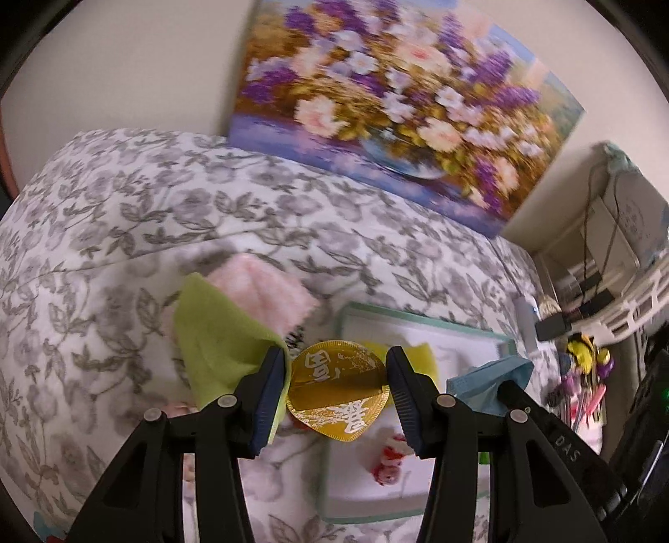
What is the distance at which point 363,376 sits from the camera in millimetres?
116

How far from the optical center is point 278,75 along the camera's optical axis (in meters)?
0.295

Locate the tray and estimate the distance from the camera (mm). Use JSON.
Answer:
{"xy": [418, 319], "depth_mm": 296}

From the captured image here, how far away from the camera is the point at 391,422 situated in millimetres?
247

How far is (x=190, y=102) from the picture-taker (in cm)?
35.5

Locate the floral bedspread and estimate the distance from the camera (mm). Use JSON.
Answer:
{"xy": [125, 217], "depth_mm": 264}

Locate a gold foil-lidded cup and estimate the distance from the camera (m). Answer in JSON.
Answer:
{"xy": [336, 396], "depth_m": 0.114}

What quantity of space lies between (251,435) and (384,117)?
0.435m

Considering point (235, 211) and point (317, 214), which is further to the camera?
point (317, 214)

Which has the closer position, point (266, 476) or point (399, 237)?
point (266, 476)

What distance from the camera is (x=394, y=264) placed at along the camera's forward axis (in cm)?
35.8

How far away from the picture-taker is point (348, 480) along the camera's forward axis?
0.668 feet

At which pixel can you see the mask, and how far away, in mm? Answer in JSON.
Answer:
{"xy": [485, 382], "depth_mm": 152}

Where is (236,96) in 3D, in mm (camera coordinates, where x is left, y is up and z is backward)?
(161, 319, -320)

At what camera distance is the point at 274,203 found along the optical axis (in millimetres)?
351

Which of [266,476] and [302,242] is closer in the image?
[266,476]

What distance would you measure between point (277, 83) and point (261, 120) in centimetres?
7.4

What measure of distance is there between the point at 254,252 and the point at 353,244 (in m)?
0.131

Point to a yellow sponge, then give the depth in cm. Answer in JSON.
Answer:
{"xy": [422, 356], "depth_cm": 26.3}

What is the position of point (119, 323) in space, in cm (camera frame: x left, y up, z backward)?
(23.3, -4.0, -20.6)

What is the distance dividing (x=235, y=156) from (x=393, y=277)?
13.01 inches

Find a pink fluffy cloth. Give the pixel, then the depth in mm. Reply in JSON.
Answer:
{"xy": [263, 292], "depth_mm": 219}

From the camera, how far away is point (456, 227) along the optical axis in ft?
1.541
